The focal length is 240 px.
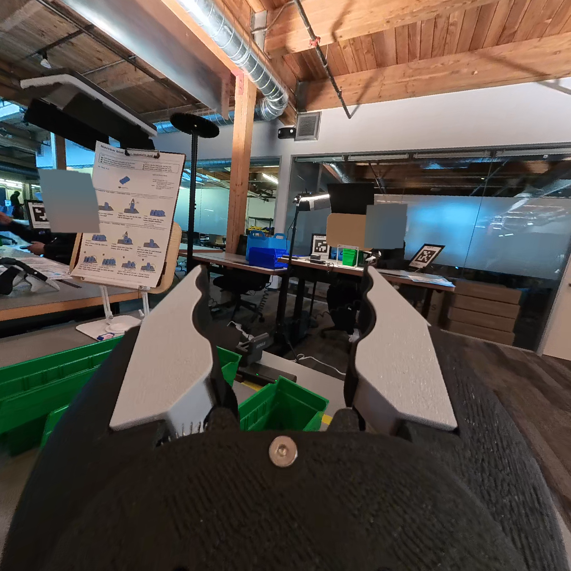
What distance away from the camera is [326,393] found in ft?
1.93

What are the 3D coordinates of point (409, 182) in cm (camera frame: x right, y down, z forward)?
(183.3, -152.2, 352.8)

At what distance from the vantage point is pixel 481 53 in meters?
2.78

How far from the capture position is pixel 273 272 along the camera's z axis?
1.97 metres

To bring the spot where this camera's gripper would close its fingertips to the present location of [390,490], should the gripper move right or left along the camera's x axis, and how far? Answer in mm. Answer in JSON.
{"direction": "right", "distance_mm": 20}

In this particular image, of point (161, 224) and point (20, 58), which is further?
point (20, 58)

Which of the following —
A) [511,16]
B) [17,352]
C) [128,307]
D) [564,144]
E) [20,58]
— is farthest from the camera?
[20,58]

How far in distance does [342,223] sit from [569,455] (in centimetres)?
193.9

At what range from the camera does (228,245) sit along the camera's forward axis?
3147 mm

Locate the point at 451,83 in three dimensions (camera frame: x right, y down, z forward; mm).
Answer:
(2048, -2483, 2948)

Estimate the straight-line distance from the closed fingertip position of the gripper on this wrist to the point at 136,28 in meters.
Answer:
2.94

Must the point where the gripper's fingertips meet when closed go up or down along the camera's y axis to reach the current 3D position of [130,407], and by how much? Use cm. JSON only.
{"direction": "down", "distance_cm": 4.5}

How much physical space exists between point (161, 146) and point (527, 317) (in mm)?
6607

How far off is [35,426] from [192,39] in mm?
3468

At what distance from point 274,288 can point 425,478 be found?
14.927 feet

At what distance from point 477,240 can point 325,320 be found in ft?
7.42

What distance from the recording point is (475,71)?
2832 mm

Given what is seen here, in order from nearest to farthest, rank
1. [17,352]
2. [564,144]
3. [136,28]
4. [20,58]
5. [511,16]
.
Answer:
[17,352]
[136,28]
[511,16]
[564,144]
[20,58]

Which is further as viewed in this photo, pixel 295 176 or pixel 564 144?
pixel 295 176

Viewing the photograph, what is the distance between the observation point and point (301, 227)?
4262 millimetres

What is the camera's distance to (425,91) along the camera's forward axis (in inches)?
121.20

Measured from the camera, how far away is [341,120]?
11.941 ft

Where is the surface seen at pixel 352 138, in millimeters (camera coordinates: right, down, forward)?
(1011, -2222, 3613)

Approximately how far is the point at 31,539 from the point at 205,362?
43 millimetres

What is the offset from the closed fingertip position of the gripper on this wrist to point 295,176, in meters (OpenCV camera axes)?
(0.175, -1.887, 4.036)

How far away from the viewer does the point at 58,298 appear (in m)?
0.78

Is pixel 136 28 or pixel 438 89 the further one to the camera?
pixel 438 89
